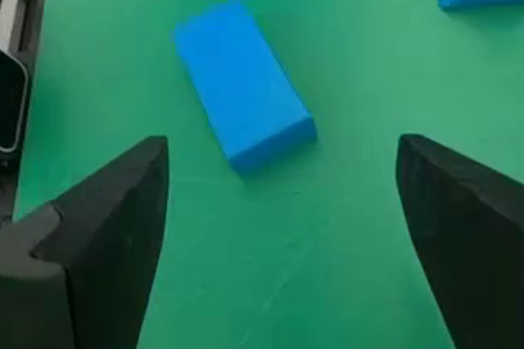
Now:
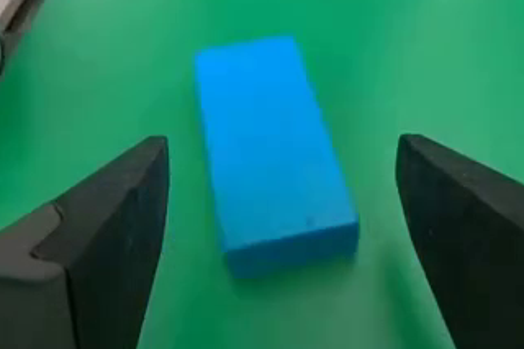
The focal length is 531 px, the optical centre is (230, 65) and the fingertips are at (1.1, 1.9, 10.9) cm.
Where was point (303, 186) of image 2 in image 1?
[270, 102]
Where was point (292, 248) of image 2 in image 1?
[271, 145]
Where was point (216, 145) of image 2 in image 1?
[205, 95]
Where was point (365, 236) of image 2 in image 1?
[321, 125]
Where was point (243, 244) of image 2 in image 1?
[238, 153]
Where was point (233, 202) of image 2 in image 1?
[225, 128]
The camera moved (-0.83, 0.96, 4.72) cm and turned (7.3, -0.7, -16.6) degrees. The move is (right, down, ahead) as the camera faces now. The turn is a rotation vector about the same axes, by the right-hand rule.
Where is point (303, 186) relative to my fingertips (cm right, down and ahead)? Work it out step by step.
In image 1: (270, 102)
Lens distortion: small
With the camera's turn undone = (270, 102) rotated by (-7.3, 0.7, 16.6) degrees = (255, 181)
Shift in x = 255 - 303 = -48 px
Pixels from centre = 255 - 230 = 25 px
Depth = (focal length * move right - pixels from centre * move ahead) / shift = (531 * (-0.83) - 25 * 4.72) / (-48) = (-440.73 - 118) / (-48) = -558.73 / (-48) = 11.6 cm
Right of the camera = (x - centre x) * depth / focal length = (303 - 230) * 11.6 / 531 = 1.6 cm
Down from the camera = (y - centre y) * depth / focal length = (186 - 65) * 11.6 / 531 = 2.6 cm
Offset = (right, down, depth) - fingertips = (1.6, 2.6, 11.6) - (1.1, 1.9, 10.9) = (0.5, 0.7, 0.7) cm
Between the fingers? yes
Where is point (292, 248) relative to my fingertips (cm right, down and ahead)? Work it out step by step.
In image 1: (271, 145)
Lens distortion: small
With the camera's turn undone = (271, 145) rotated by (-7.3, 0.7, 16.6) degrees = (243, 225)
Shift in x = 243 - 292 = -49 px
Pixels from centre = 243 - 230 = 13 px
Depth = (focal length * move right - pixels from centre * move ahead) / shift = (531 * (-0.83) - 13 * 4.72) / (-49) = (-440.73 - 61.36) / (-49) = -502.09 / (-49) = 10.2 cm
Right of the camera = (x - centre x) * depth / focal length = (292 - 230) * 10.2 / 531 = 1.2 cm
Down from the camera = (y - centre y) * depth / focal length = (248 - 65) * 10.2 / 531 = 3.5 cm
Offset = (right, down, depth) - fingertips = (1.2, 3.5, 10.2) - (1.1, 1.9, 10.9) = (0.1, 1.6, -0.7) cm
Between the fingers? maybe
